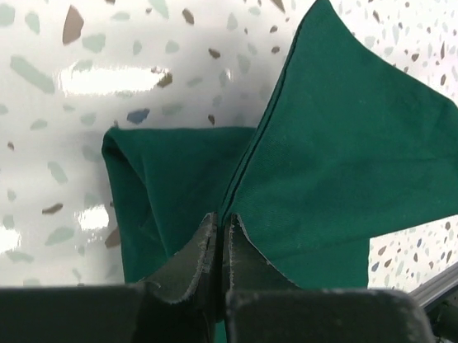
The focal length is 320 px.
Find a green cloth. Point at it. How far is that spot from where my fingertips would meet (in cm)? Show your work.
Where the fingertips would meet: pixel (225, 216), depth ~ 14.8 cm
Green cloth: pixel (357, 154), depth ~ 23.8 cm
Ahead = object depth - fingertip depth = 23.8 - 14.8 = 9.0 cm
Right of the fingertips ~ 9.3 cm
Down from the fingertips ~ -3.1 cm
Total distance = sqrt(ahead**2 + right**2 + down**2) = sqrt(9.0**2 + 9.3**2 + (-3.1)**2) = 13.3 cm
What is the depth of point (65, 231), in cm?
24.7
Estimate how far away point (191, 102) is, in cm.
28.8
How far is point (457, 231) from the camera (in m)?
0.624
